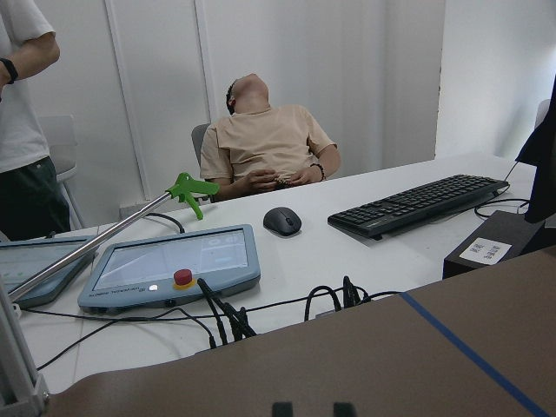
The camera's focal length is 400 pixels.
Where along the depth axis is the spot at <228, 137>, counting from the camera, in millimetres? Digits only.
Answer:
1696
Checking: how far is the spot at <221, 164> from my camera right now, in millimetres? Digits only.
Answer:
1715
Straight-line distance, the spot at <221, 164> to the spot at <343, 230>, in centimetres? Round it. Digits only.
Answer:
96
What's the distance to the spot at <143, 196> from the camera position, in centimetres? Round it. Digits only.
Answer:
223
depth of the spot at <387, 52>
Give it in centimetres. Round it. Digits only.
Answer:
208
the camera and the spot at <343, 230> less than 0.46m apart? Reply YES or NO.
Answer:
NO
